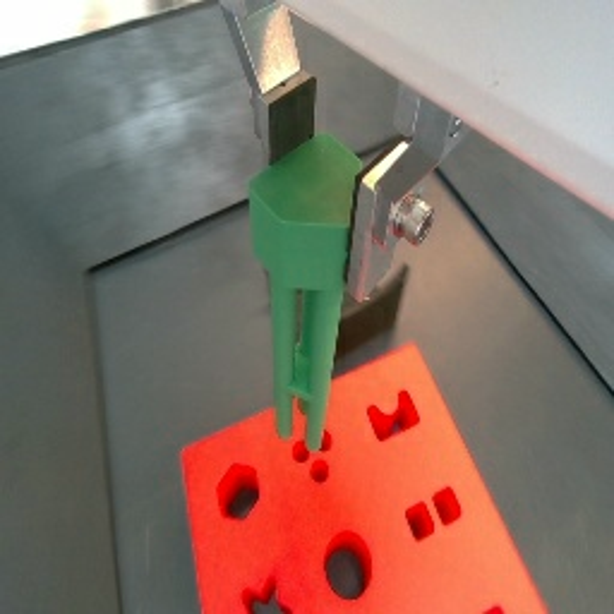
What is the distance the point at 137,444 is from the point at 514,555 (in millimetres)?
342

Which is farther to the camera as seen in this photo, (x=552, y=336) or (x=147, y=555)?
(x=552, y=336)

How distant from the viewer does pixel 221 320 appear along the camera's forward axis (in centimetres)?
44.6

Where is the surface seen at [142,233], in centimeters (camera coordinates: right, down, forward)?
(-20.8, -7.5, 49.5)

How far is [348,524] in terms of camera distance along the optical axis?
29.2 centimetres

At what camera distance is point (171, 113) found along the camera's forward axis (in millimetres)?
493

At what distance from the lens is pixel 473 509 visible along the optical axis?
29.3cm

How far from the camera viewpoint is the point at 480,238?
1.618ft

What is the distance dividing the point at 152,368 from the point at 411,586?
30.5 cm

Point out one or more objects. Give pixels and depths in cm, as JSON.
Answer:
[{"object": "board", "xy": [492, 574], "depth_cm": 27.3}]

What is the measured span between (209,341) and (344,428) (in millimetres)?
184

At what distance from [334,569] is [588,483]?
24.7cm

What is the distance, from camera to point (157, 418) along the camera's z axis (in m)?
0.391

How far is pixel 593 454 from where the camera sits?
360 millimetres

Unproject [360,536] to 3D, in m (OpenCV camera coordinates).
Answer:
(0.047, 0.131, 0.287)

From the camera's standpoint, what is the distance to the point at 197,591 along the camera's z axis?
31.7cm

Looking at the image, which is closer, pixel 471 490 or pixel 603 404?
pixel 471 490

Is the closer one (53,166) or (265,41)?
(265,41)
